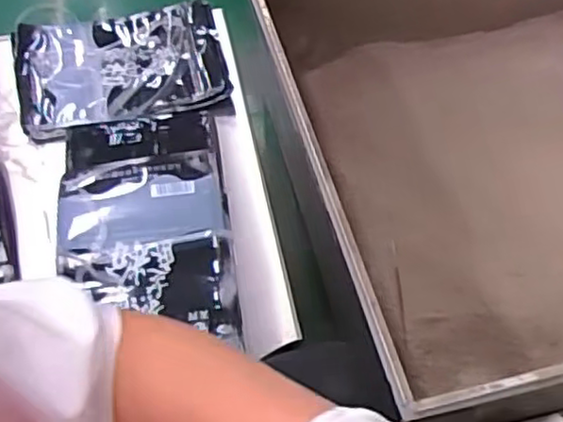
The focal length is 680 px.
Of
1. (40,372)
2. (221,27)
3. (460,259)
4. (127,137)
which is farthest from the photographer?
(460,259)

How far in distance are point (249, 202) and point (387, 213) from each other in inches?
14.77

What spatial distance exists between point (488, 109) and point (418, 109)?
129mm

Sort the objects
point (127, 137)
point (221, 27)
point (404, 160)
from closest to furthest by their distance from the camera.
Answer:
point (127, 137)
point (221, 27)
point (404, 160)

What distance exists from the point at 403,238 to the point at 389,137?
0.218m

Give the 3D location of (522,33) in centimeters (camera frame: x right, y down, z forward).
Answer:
(46.9, -34.5, 134.0)

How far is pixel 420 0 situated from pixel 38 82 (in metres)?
0.714

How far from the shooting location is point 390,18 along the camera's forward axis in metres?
1.268

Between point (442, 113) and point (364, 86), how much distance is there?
0.511 feet

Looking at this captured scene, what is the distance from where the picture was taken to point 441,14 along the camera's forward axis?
128.5 cm

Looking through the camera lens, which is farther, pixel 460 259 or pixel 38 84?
pixel 460 259

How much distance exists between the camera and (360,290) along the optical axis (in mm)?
754

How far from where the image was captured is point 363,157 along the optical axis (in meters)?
1.209

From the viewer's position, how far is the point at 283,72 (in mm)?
939

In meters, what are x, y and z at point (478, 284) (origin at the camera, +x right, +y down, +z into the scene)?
(0.304, 0.113, 1.075)

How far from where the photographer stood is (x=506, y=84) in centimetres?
129.5

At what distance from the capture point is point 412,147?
4.027ft

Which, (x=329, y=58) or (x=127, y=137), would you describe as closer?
(x=127, y=137)

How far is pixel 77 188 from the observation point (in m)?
0.758

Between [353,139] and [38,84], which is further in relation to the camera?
[353,139]

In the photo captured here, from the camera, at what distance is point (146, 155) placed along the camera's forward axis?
0.788m

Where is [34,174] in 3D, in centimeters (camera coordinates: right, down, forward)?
(-29.8, -4.4, 81.1)

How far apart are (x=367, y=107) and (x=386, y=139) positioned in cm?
8.6
